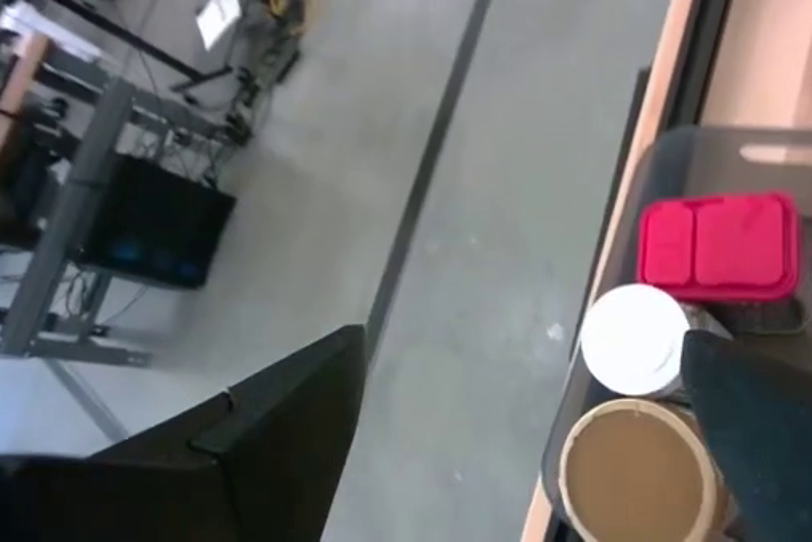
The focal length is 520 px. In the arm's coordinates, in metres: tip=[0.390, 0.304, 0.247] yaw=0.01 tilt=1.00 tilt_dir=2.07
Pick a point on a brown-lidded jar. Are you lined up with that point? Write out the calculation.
Brown-lidded jar: pixel (635, 465)
Where the gripper would land if it went straight down: (680, 422)
Offset right in the image ≈ -0.019 m
Offset up in the image ≈ -0.013 m
Image right, in the arm's axes = (cos(yaw), sin(yaw)) = (cos(0.01), sin(0.01)) = (1.000, 0.010)
Image up, in the arm's axes = (-sin(yaw), cos(yaw)) = (-0.010, 1.000)
Move = offset right · image right + offset up · image up = -0.019 · (1.000, 0.010) + (-0.013) · (-0.010, 1.000) = (-0.019, -0.013) m
New position = tip + move = (0.390, 0.304) + (-0.019, -0.013) = (0.371, 0.291) m
Length of the move = √((-0.019)² + (-0.013)²) = 0.023 m
Lined up (within 0.02 m)? 0.023 ≥ 0.02, so no
